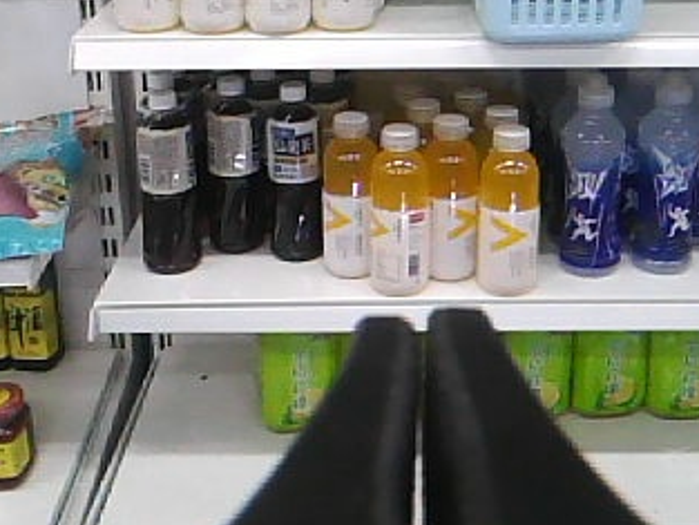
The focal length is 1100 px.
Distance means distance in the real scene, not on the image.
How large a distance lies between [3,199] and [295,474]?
47.19 inches

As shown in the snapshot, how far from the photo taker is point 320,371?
1.40m

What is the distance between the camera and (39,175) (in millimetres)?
1286

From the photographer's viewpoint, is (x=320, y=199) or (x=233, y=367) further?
(x=233, y=367)

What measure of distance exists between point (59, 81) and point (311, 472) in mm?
1439

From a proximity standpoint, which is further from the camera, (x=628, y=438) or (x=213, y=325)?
(x=628, y=438)

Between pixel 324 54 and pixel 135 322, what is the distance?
1.205 ft

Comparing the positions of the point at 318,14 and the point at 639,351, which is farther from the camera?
the point at 639,351

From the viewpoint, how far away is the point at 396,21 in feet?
3.73

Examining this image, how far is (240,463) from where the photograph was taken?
4.538 ft

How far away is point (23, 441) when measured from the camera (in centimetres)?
132.9

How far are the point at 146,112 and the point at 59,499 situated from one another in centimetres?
45.0

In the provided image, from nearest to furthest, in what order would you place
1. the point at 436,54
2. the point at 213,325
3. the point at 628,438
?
the point at 436,54 → the point at 213,325 → the point at 628,438

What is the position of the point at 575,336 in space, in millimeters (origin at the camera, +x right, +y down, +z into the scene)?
(283, 93, 1403)

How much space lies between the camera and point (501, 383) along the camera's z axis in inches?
3.93

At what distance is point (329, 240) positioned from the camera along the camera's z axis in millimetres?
1243

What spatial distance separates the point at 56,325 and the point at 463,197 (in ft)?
2.18

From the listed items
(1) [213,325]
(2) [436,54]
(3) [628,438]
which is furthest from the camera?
(3) [628,438]

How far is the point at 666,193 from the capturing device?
3.994ft

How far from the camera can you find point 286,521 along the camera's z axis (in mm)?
80

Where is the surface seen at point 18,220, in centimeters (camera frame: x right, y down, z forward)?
(-34.6, -4.6, 118.7)

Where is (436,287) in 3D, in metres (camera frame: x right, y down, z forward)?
(0.096, 0.028, 1.231)

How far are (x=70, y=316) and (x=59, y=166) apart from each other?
341 mm
